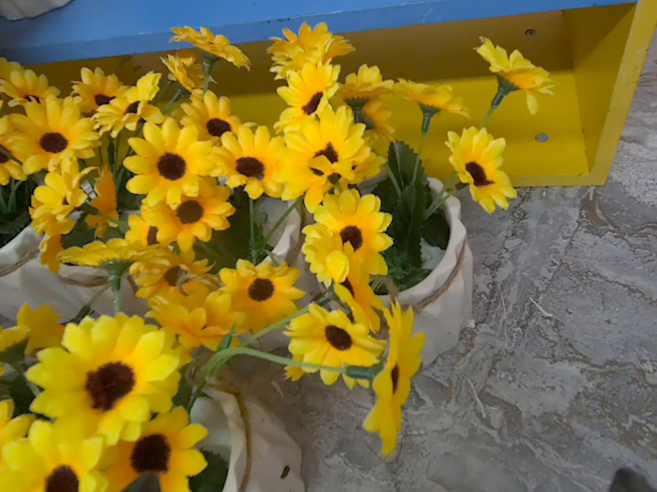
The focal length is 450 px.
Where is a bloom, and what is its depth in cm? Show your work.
Position in the image: (475, 149)
Endpoints: (472, 127), (491, 212)
Apparent size = √((491 − 472)² + (212 − 127)²) = 87 px
True size ≈ 3.8 cm
Depth = focal length × true size / apparent size = 450 × 3.8 / 87 = 19.7 cm
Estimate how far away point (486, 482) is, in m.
0.244
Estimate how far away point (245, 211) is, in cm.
23.5
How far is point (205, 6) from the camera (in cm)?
29.3
